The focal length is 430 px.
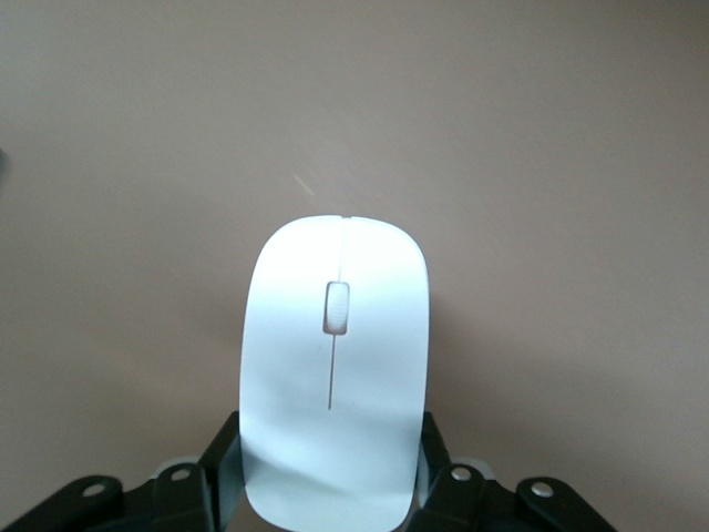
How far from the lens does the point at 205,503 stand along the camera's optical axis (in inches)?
4.07

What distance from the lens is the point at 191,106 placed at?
25.8 centimetres

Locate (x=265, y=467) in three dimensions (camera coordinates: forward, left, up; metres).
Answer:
(0.139, 0.030, -0.064)

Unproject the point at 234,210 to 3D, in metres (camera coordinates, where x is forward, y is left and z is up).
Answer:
(0.258, 0.074, 0.037)

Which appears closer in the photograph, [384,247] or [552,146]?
[384,247]

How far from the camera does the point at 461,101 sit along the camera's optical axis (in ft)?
0.81

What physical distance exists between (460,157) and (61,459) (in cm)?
31.0

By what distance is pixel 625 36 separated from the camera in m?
0.24

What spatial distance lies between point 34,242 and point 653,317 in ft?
1.24

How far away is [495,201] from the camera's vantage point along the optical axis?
249mm

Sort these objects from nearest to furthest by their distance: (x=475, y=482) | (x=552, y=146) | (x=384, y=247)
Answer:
(x=475, y=482)
(x=384, y=247)
(x=552, y=146)

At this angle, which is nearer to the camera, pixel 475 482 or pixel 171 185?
pixel 475 482

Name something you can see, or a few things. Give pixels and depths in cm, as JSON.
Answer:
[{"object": "glossy white oval mouse", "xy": [335, 365], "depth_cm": 13.2}]

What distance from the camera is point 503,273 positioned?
25.0cm

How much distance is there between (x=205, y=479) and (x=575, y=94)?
263 millimetres

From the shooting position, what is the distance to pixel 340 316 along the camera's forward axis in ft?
0.43

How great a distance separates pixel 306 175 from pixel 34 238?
0.18 meters

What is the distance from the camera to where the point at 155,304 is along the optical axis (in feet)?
0.86
